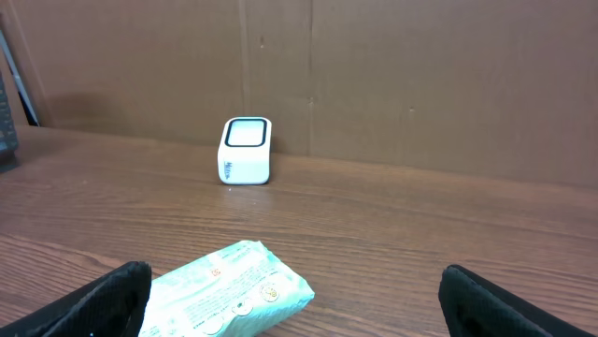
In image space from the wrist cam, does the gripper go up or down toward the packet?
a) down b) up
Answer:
a) down
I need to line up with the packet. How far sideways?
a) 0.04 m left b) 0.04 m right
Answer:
a) 0.04 m left
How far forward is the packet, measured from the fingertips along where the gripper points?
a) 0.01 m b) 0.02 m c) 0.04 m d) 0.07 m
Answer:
d) 0.07 m
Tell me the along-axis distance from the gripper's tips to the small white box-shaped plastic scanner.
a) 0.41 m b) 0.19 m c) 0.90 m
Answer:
a) 0.41 m
